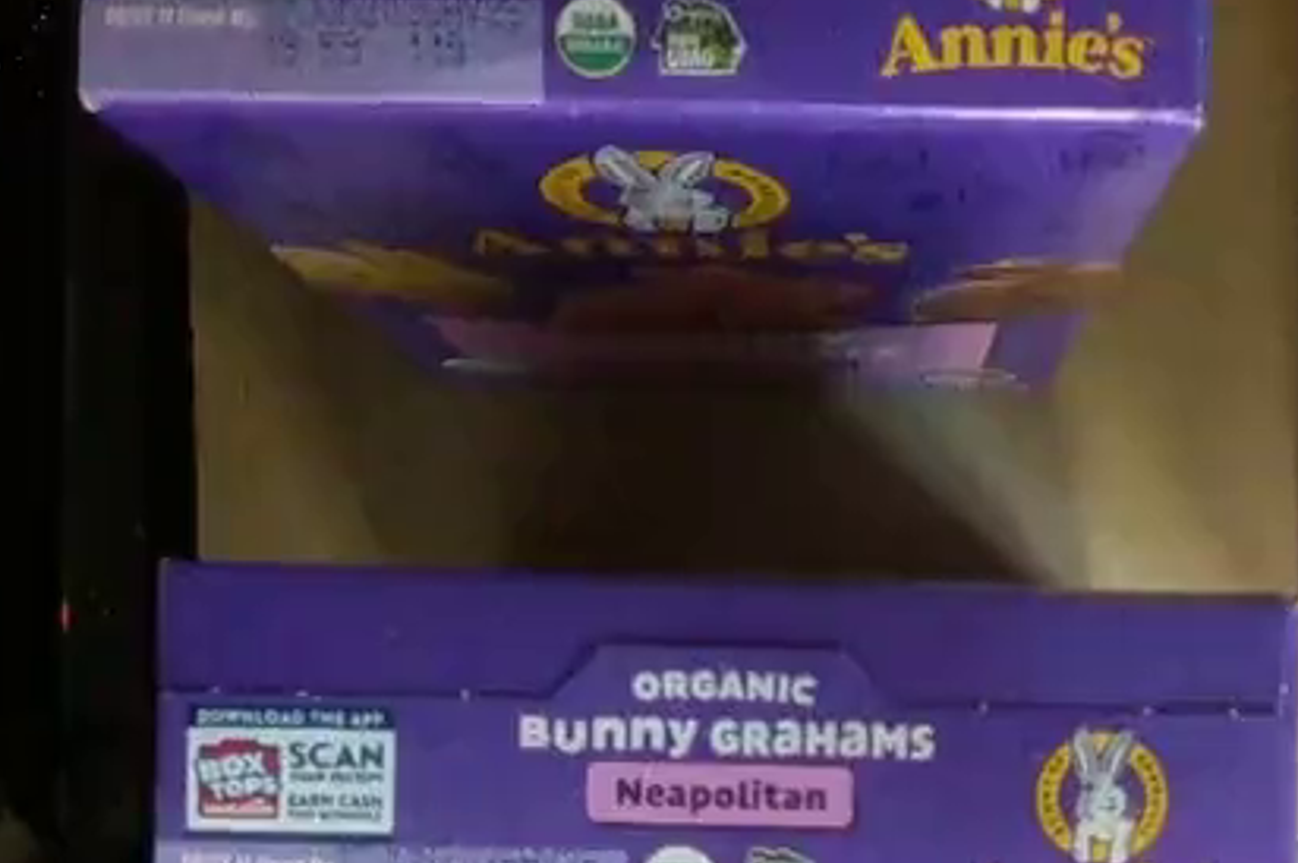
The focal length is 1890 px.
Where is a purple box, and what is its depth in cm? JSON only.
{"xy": [417, 760], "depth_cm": 22.5}
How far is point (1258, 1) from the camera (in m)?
0.430
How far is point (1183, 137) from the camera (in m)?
0.233
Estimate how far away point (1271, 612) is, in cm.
22.6
